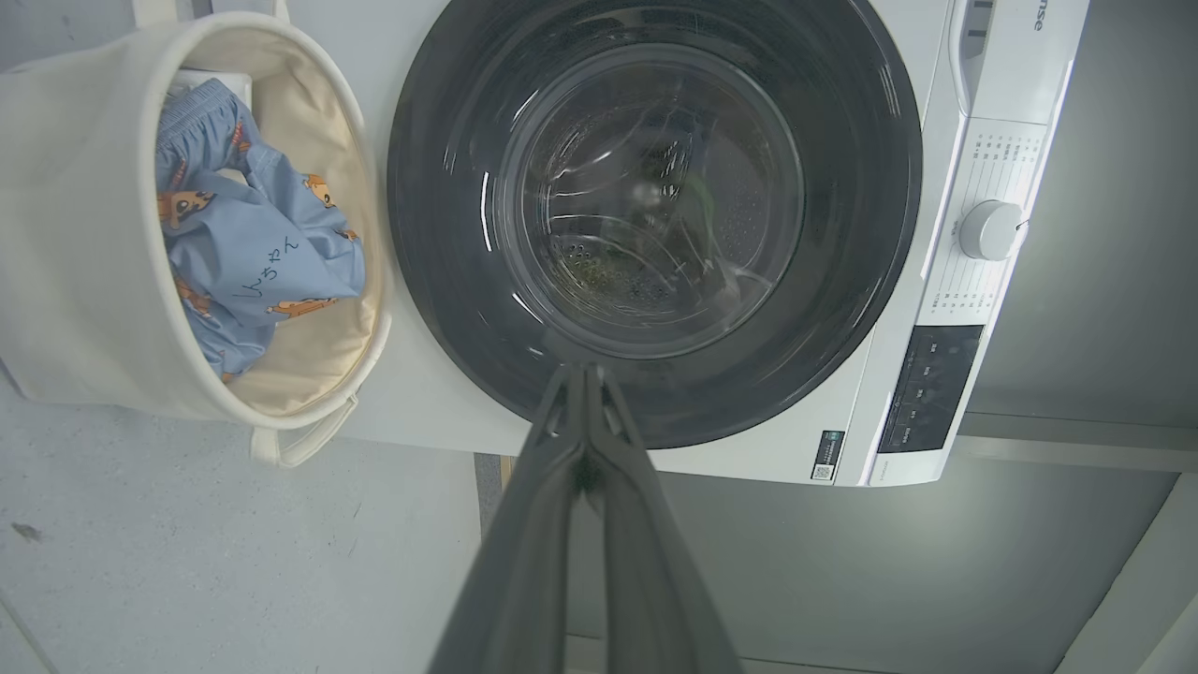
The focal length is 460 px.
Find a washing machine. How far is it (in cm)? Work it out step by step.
Pixel: (713, 183)
Opposite edges: (384, 187), (1017, 249)
Apparent size = √((1017 - 384)² + (249 - 187)²) = 636 px
Physical size ≈ 59.0 cm
Distance from the camera = focal length · physical size / apparent size = 460 · 59.0 / 636 = 42.7 cm
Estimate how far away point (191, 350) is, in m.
0.268
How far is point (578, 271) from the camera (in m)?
0.503
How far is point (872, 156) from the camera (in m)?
0.379
